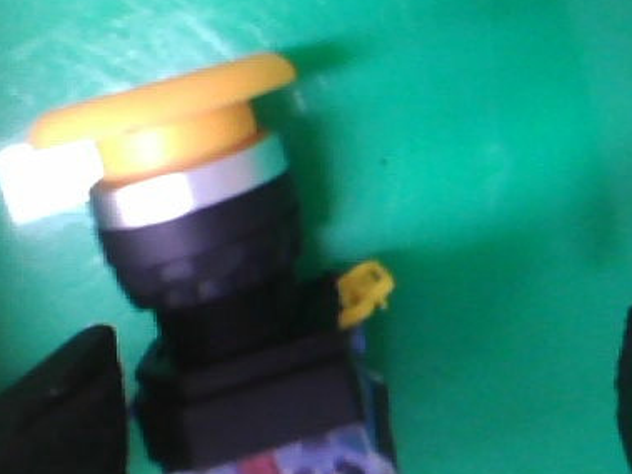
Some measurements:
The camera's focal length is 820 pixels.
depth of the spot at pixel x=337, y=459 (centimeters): 12.3
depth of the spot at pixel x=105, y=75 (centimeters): 14.5
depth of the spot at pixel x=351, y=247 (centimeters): 15.0
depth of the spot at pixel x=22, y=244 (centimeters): 14.9
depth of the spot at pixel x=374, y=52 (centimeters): 14.5
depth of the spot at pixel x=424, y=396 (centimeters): 15.3
